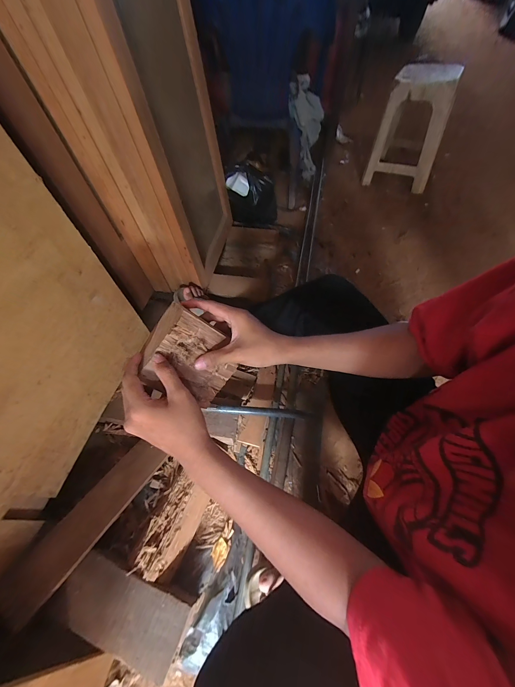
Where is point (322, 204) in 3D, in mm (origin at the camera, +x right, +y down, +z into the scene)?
(359, -769, 1426)

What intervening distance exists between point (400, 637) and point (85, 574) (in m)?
0.642

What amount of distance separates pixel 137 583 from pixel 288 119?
176.1cm

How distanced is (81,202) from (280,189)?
1.061 metres

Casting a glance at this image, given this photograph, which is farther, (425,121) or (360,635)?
(425,121)

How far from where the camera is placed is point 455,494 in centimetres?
27.0

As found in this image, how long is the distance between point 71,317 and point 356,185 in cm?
170.2

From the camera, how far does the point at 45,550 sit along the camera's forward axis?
573 mm

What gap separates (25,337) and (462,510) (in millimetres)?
764

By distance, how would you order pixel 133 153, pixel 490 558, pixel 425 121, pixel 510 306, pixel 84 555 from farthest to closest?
pixel 425 121
pixel 133 153
pixel 84 555
pixel 510 306
pixel 490 558

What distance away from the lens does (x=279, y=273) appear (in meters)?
1.160

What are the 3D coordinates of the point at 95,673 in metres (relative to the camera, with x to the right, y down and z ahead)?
(-0.322, 0.653, 0.509)

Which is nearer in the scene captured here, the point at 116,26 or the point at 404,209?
the point at 116,26

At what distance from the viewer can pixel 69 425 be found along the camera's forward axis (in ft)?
2.150

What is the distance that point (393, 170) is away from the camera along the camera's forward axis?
144.5 centimetres

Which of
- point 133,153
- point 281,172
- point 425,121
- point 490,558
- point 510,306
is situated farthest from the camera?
point 281,172

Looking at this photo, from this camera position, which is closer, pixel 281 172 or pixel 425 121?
pixel 425 121

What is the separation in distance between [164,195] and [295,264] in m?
0.667

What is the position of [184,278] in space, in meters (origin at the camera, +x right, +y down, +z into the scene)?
(-0.277, -0.244, 0.972)

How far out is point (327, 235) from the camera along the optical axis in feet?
4.410

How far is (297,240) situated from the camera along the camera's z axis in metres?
1.304

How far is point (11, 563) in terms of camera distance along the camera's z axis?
0.527 metres

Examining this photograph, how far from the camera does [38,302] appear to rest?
0.562m
